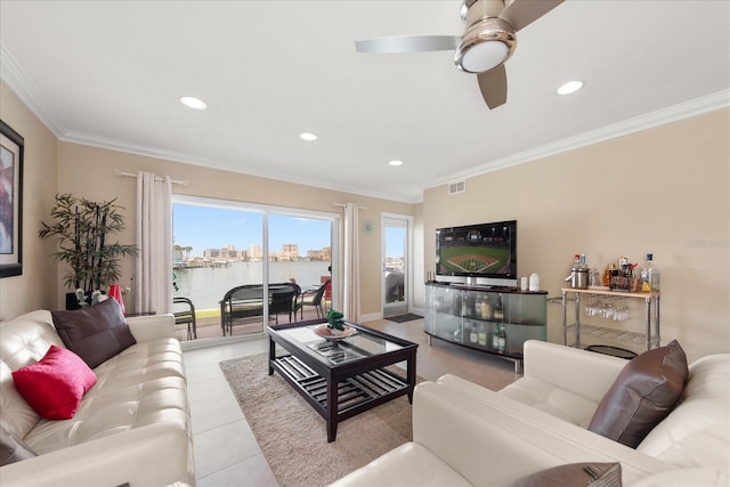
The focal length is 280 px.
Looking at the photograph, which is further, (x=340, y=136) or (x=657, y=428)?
(x=340, y=136)

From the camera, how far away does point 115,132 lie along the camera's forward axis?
287 cm

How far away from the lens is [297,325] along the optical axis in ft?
9.76

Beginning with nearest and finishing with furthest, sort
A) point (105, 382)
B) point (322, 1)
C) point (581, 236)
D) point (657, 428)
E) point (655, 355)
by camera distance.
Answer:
point (657, 428) < point (655, 355) < point (322, 1) < point (105, 382) < point (581, 236)

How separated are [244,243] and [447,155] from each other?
10.1ft

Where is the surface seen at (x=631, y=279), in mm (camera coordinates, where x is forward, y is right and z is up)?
(2496, 2387, -327)

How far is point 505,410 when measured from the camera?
3.27ft

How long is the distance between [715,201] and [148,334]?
4.85 meters

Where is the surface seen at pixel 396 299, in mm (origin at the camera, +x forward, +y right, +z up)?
(5805, 654, -1165)

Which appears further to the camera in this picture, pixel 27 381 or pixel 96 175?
pixel 96 175

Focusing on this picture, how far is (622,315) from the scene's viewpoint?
8.57 feet

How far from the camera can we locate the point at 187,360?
3199 millimetres

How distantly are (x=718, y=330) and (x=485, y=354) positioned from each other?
6.09ft

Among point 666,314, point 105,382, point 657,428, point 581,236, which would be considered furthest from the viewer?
point 581,236

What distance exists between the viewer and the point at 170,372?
5.89 ft

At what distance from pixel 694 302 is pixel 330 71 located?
345cm

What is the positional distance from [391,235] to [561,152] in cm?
321

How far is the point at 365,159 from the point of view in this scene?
11.7ft

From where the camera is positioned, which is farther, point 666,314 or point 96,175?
point 96,175

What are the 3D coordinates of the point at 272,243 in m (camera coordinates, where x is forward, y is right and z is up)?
(4.30, -1.44, 0.00)

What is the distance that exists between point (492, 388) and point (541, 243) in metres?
1.78

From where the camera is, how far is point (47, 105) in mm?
2348

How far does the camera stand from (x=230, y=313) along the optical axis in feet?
13.2
